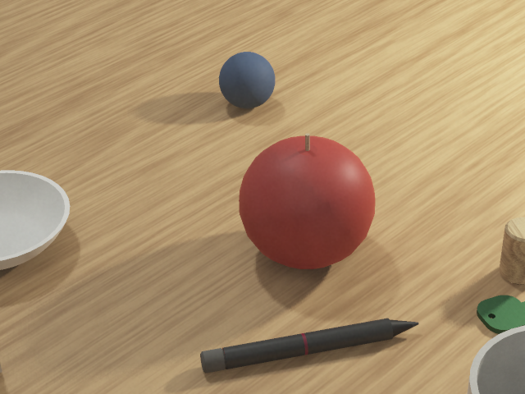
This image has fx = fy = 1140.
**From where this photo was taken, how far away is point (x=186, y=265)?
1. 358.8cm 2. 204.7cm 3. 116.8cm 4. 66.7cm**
4.

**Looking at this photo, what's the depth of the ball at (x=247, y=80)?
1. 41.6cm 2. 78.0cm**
2.

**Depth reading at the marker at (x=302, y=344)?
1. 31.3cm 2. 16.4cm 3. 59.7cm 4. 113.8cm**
3.

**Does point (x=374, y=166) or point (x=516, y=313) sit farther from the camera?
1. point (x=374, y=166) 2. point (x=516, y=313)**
1.

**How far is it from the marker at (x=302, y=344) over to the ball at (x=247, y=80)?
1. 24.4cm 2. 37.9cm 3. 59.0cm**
1.

